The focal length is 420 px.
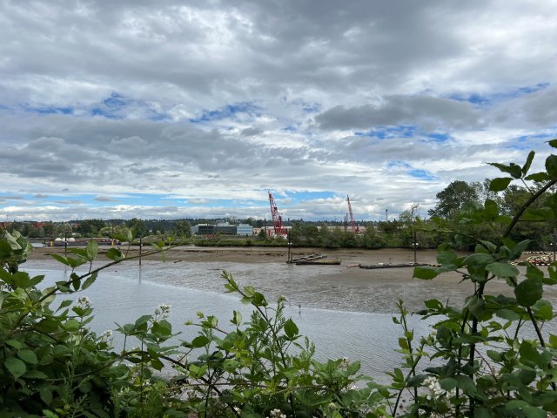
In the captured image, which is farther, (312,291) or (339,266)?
(339,266)

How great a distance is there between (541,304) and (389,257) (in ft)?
146

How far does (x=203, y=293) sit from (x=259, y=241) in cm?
4674

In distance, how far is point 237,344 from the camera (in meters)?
1.51

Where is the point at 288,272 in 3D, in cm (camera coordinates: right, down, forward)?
(69, 433, 2911)

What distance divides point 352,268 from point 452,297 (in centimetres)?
1448

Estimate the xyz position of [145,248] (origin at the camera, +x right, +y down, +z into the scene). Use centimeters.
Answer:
(-55, 16, 174)

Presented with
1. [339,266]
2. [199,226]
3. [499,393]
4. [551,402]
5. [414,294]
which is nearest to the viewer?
[551,402]

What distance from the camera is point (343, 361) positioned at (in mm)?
1723

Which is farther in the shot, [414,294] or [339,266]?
[339,266]

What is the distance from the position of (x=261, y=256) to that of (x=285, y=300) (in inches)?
1737

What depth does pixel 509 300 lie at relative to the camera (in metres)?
1.13

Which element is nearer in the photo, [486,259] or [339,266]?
[486,259]

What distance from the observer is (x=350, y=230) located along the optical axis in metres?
64.9

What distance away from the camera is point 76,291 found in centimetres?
143

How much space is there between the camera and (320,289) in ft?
66.3

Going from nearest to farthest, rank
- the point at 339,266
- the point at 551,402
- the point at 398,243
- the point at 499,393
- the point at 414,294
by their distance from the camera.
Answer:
the point at 551,402
the point at 499,393
the point at 398,243
the point at 414,294
the point at 339,266

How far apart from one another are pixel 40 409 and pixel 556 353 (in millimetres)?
1602

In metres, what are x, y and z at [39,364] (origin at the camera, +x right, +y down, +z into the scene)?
(-0.77, 0.50, 1.36)

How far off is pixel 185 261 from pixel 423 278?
40.0 m

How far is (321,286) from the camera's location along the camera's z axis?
70.7 feet

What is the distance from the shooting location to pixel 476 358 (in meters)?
1.51

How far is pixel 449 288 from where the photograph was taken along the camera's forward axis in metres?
19.8
